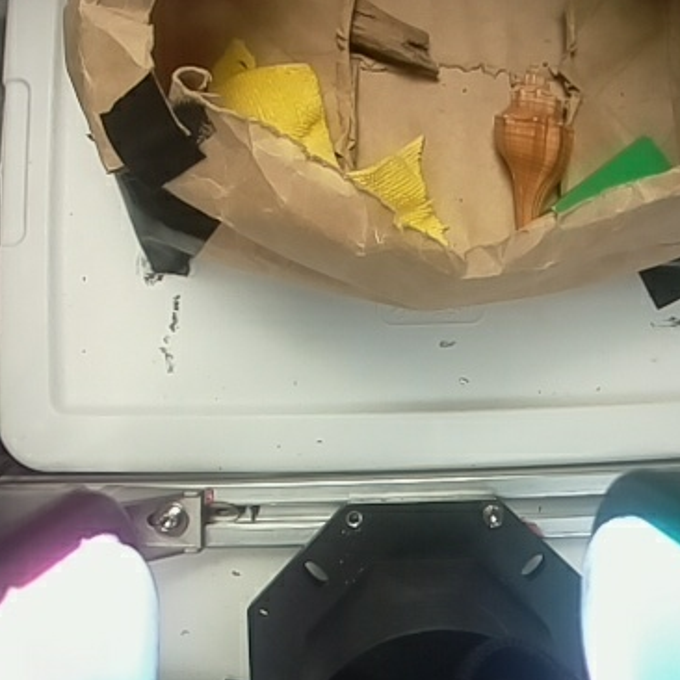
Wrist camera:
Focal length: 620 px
What's the physical length of the seashell near (x=528, y=132)? Use a full sentence.
The length of the seashell near (x=528, y=132) is about 2 inches.
How far away does the green block sit from the point where this was shot? Use a full sentence.
The camera is separated from the green block by 11 inches.
Checking: how far is the white tray from my camera right now? Use a full sentence.
The camera's distance to the white tray comes out to 11 inches.
how far away is the seashell near (x=528, y=132) from the green block near (x=630, y=160)
Use a full sentence.
The distance from the green block near (x=630, y=160) to the seashell near (x=528, y=132) is 2 inches.
For this image, determine the depth of the seashell near (x=528, y=132). Use a full sentence.
The camera's distance to the seashell near (x=528, y=132) comes out to 11 inches.
